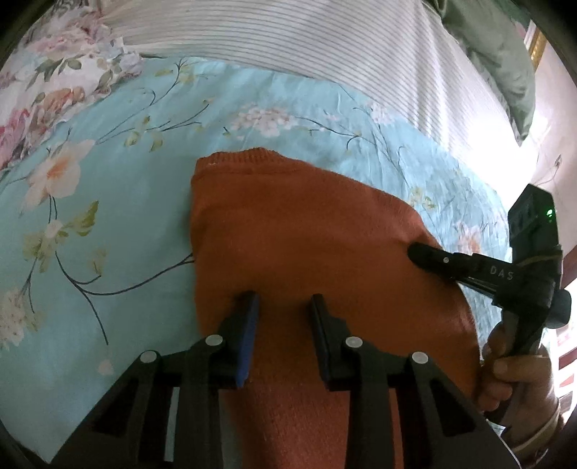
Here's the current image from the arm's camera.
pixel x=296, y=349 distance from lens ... 10.1 centimetres
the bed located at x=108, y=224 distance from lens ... 12.6 centimetres
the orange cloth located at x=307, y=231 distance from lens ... 13.7 centimetres
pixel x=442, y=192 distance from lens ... 30.0 centimetres
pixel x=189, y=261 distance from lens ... 13.5 centimetres
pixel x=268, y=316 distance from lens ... 10.8 centimetres
